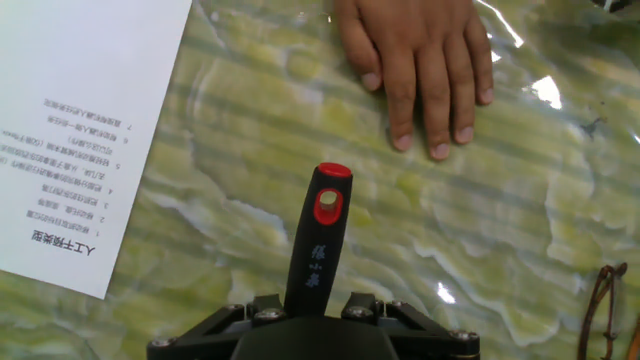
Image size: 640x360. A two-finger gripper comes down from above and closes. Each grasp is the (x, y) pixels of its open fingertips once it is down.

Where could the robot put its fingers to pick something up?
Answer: [[277, 222], [360, 237]]

